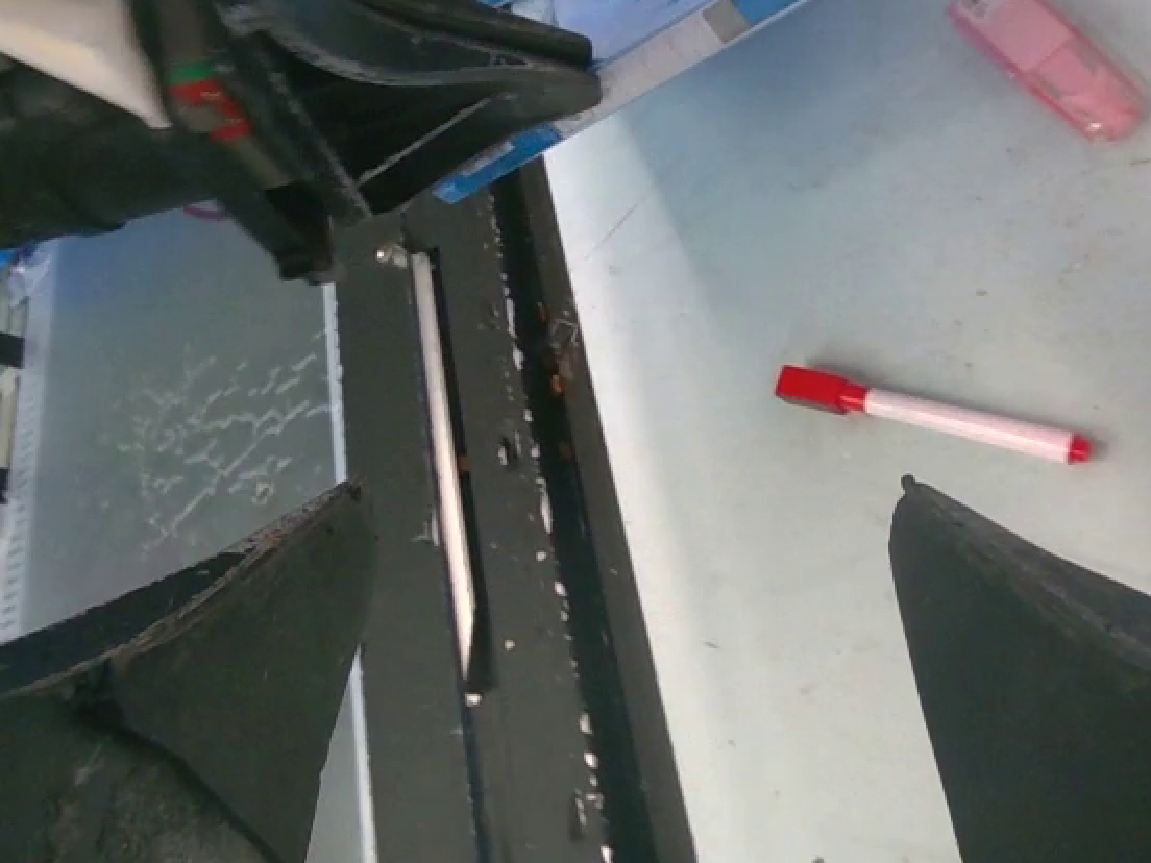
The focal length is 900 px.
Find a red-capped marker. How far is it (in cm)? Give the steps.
Location: (807, 386)
Opposite edges: (779, 380), (1091, 456)
Apparent span = sqrt((1091 - 779)**2 + (456 - 380)**2) = 321 px
Physical span ~ 10.4 cm
Depth = focal length * physical span / apparent span = 900 * 10.4 / 321 = 29.2 cm
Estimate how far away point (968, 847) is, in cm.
11.5
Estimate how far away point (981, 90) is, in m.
0.324
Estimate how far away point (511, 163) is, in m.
0.281
